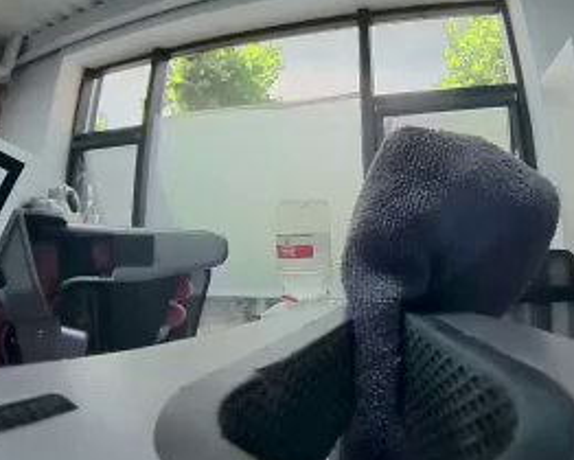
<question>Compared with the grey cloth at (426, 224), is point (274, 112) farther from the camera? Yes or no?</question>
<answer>Yes.</answer>
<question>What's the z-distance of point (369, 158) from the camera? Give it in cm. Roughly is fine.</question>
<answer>Around 189 cm.</answer>
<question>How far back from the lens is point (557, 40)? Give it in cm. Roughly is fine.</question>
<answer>Around 121 cm.</answer>
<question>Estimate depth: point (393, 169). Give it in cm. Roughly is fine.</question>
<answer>Around 10 cm.</answer>
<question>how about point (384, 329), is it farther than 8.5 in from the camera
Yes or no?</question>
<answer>No.</answer>
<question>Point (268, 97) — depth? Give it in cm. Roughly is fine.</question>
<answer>Around 226 cm.</answer>
